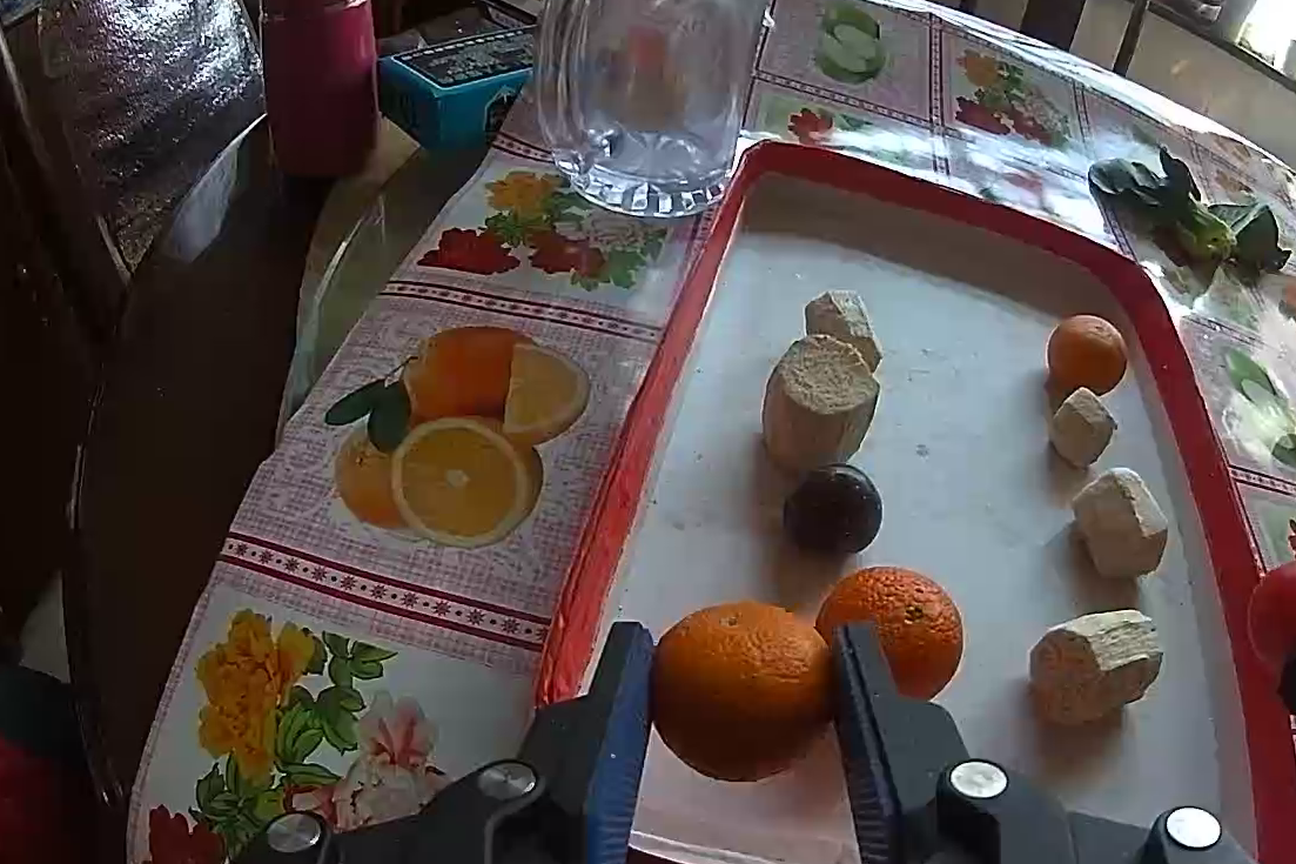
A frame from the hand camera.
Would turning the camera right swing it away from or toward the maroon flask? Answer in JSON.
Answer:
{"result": "away from"}
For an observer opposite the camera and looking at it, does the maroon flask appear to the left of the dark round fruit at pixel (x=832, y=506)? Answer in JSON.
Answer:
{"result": "no"}
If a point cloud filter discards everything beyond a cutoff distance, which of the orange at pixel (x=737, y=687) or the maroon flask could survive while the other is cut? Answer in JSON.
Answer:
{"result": "the orange"}
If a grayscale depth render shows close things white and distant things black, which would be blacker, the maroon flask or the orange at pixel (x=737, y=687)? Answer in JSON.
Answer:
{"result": "the maroon flask"}
